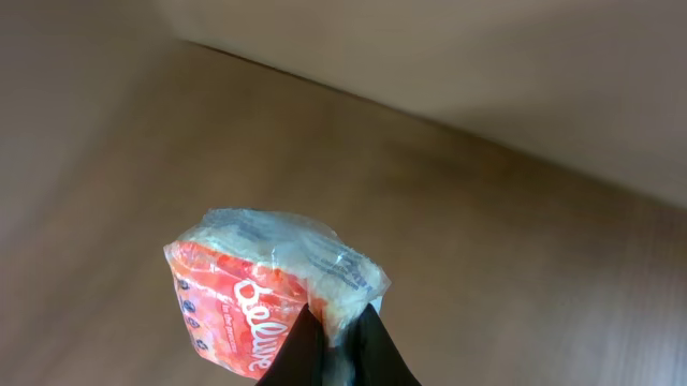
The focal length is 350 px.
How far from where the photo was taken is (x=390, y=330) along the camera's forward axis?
10.45 inches

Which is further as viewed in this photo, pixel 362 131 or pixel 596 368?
pixel 362 131

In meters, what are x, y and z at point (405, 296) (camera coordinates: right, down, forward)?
(0.051, 0.083, 0.274)

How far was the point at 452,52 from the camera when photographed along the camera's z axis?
0.868ft

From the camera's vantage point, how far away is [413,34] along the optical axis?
0.878 feet

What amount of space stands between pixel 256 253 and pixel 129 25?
387 millimetres

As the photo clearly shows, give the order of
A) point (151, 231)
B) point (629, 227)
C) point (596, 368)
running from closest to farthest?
point (596, 368) → point (629, 227) → point (151, 231)

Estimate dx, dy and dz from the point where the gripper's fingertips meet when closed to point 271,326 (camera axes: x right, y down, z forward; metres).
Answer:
(-0.020, 0.004, 0.004)

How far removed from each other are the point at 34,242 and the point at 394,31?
38.6cm

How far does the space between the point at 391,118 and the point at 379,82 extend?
0.037 m

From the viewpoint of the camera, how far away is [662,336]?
243 mm

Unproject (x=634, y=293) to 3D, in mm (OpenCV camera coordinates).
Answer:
(219, 75, 256)

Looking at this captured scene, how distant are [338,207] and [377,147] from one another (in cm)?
7.0

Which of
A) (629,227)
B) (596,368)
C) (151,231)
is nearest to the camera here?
(596,368)

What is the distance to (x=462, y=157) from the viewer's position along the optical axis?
1.038 ft

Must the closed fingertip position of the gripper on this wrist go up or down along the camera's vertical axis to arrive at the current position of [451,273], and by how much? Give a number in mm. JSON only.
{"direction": "down", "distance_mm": 31}

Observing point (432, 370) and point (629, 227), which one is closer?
point (432, 370)

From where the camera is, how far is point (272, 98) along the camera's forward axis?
1.216ft

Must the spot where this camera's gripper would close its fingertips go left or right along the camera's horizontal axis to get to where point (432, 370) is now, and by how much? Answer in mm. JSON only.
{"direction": "right", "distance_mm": 67}

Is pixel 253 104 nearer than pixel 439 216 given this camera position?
No

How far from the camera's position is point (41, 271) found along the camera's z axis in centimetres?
32.0

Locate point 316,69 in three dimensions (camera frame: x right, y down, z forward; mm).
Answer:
(-25, -125, 355)

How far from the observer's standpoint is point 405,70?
0.302m

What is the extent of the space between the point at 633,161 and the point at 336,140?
24.5 centimetres

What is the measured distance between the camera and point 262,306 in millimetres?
97

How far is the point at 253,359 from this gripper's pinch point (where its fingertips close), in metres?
0.034

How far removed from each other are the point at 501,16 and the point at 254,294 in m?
0.231
